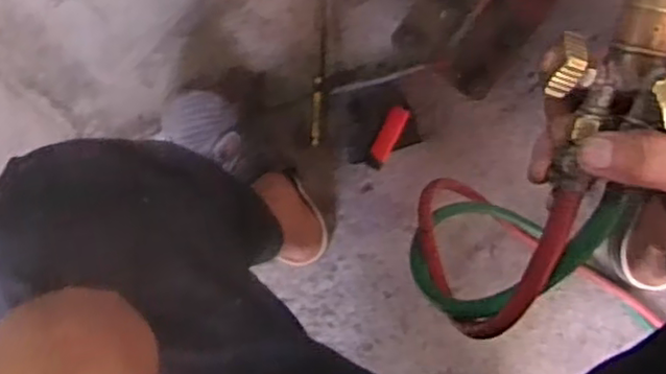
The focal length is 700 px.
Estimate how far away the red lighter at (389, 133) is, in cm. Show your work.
Endpoints: (402, 106), (372, 167)
Actual size ≈ 8.1 cm
Apparent size = √((402 - 372)² + (167 - 106)²) = 68 px
Depth = focal length × actual size / apparent size = 700 × 8.1 / 68 = 83.4 cm
